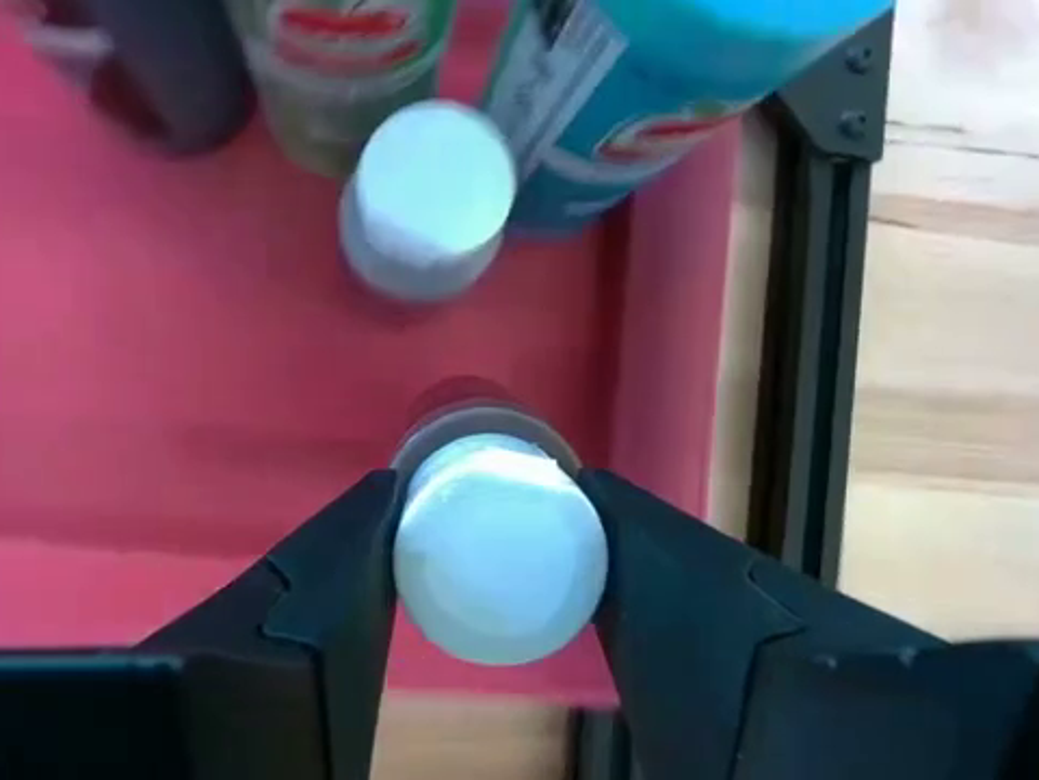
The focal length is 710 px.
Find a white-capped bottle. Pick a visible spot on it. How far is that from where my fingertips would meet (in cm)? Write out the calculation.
Where the fingertips would meet: pixel (503, 504), depth ≈ 10.9 cm
White-capped bottle: pixel (492, 540), depth ≈ 8.7 cm
Ahead = object depth - fingertip depth = 8.7 - 10.9 = -2.2 cm
Right of the fingertips ≈ -0.4 cm
Down from the fingertips ≈ 0.1 cm
Straight-line distance = sqrt(ahead^2 + right^2 + down^2) = sqrt((-2.2)^2 + (-0.4)^2 + 0.1^2) = 2.2 cm
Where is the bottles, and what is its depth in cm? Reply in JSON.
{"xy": [421, 131], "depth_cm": 11.8}
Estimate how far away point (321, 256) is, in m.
0.213
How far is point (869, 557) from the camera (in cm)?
23.3
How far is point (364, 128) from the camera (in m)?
0.164
